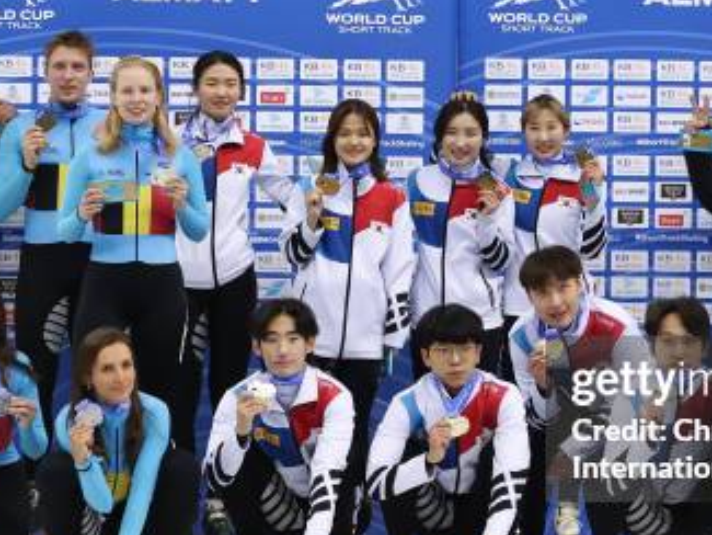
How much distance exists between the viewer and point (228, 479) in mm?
7099

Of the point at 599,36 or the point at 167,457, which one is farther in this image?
the point at 599,36

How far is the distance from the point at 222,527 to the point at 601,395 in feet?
4.67

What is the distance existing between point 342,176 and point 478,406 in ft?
3.87

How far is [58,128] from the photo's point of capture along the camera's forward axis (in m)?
7.90

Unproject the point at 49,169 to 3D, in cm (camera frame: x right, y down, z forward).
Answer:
(-113, -36, 789)

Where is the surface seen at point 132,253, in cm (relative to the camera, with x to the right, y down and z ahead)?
(-79, -5, 757)

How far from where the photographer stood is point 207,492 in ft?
26.5

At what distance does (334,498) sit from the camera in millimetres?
6853

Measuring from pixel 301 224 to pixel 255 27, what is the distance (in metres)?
1.03

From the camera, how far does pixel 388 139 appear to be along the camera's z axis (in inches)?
330

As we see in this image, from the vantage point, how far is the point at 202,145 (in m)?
7.95

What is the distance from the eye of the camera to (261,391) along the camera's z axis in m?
6.97

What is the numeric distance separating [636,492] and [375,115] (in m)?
1.72

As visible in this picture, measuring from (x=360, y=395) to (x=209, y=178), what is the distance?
3.27 ft

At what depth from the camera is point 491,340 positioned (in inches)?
310

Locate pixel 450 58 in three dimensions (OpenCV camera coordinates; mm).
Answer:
(371, -823, 8337)

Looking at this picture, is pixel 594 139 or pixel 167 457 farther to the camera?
pixel 594 139

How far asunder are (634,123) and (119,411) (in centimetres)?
262

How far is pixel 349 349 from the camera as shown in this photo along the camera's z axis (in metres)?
7.75
